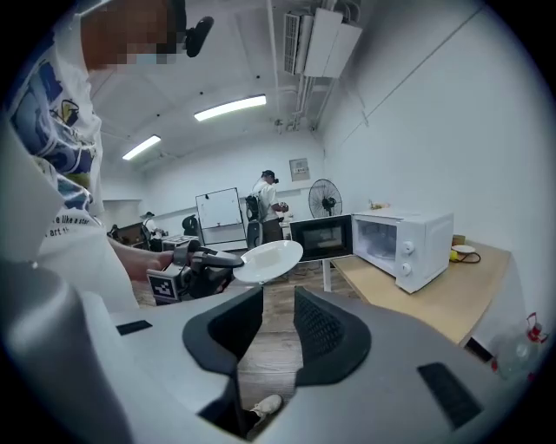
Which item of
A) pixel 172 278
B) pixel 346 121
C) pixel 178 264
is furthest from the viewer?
pixel 346 121

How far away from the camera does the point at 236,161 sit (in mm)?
2769

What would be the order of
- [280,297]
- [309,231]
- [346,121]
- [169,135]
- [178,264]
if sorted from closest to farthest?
[178,264], [309,231], [280,297], [346,121], [169,135]

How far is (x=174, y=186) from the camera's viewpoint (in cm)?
281.6

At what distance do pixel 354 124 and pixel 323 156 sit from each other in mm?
1274

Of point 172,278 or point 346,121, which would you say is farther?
point 346,121

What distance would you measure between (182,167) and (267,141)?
2237 millimetres

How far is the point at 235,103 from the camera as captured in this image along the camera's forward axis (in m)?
1.465

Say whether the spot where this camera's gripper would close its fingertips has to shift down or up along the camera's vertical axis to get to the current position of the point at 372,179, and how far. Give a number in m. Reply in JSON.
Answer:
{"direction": "up", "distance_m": 0.581}

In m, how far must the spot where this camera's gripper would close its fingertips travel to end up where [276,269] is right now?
0.138

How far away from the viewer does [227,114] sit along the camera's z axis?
1969mm

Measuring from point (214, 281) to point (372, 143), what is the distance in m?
1.950

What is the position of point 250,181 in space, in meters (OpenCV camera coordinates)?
(-0.607, -0.877, 2.811)

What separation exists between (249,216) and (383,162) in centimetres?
170.0

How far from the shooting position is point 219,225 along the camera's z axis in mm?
2839

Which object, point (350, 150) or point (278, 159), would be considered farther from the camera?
point (278, 159)

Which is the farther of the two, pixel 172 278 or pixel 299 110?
pixel 299 110

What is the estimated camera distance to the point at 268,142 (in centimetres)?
273.2

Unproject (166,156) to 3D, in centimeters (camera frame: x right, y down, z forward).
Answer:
(-281.6, -163.6, 252.3)

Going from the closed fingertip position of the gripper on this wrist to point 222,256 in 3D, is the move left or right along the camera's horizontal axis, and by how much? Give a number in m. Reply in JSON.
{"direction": "left", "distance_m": 0.109}

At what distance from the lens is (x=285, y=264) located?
0.243 meters

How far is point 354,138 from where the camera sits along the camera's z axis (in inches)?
60.96

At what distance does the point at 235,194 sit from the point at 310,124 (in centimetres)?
232.6

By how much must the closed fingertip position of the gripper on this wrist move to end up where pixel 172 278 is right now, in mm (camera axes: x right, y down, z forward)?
(-168, 43, 66)

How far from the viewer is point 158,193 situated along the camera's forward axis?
283.4cm

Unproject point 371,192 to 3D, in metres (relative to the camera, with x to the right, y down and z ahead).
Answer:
(1.221, -0.382, 1.491)

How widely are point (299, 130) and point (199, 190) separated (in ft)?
9.005
